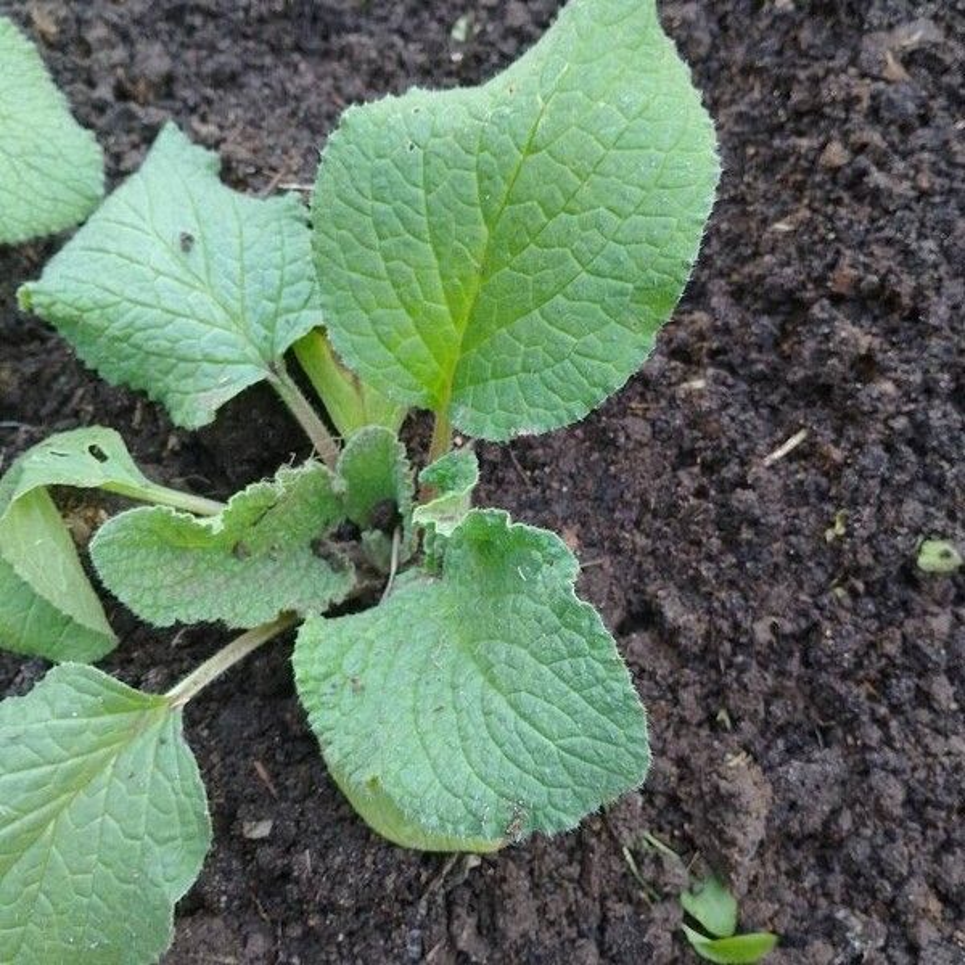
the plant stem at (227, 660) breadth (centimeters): 0.5
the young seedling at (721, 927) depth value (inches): 14.8
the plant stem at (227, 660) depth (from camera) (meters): 0.392
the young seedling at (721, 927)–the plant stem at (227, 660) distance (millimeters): 129
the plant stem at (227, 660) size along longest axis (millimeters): 35
